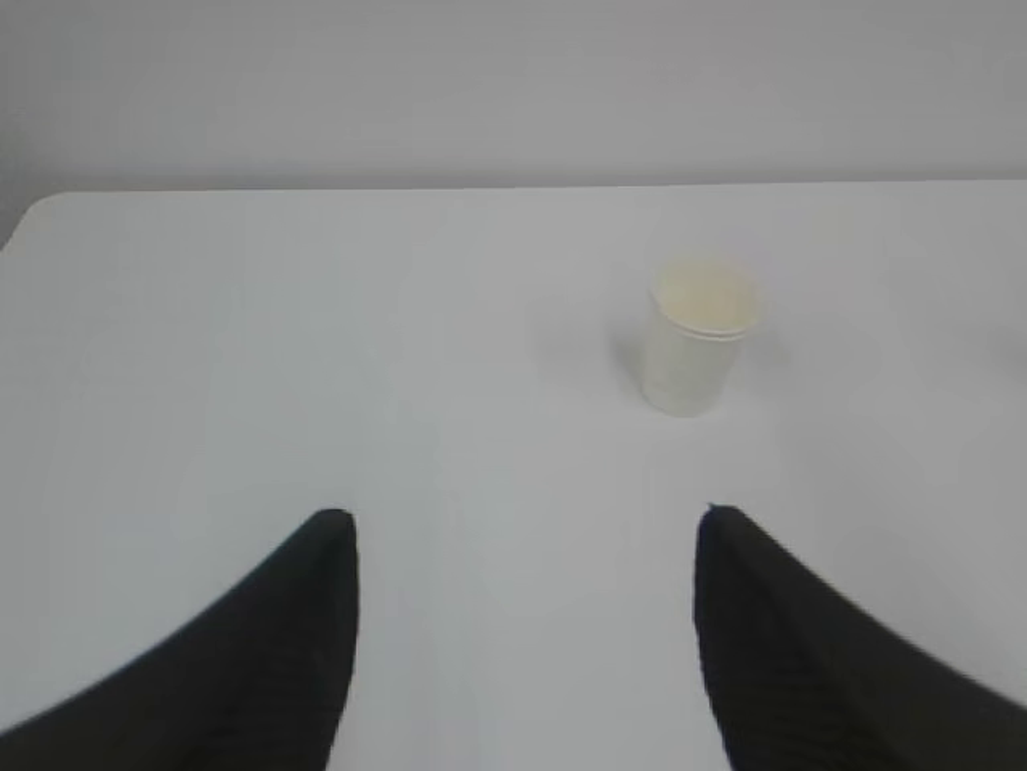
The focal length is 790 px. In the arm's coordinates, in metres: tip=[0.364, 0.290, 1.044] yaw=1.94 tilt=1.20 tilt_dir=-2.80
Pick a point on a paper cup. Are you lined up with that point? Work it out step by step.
Paper cup: pixel (700, 341)
Going straight down, the gripper lands: below the image
Gap right in the image ≈ 0.126 m
Gap up in the image ≈ 0.296 m
Image right, in the arm's axes = (cos(yaw), sin(yaw)) = (cos(1.94), sin(1.94)) = (-0.361, 0.933)
Image up, in the arm's axes = (-sin(yaw), cos(yaw)) = (-0.933, -0.361)
Move = gap right × image right + gap up × image up = 0.126 × (-0.361, 0.933) + 0.296 × (-0.933, -0.361) = (-0.322, 0.011) m
New position = tip + move = (0.364, 0.290) + (-0.322, 0.011) = (0.042, 0.301) m
Length of the move = √((-0.322)² + 0.011²) = 0.322 m
Lined up (within 0.02 m)? 0.322 ≥ 0.02, so no
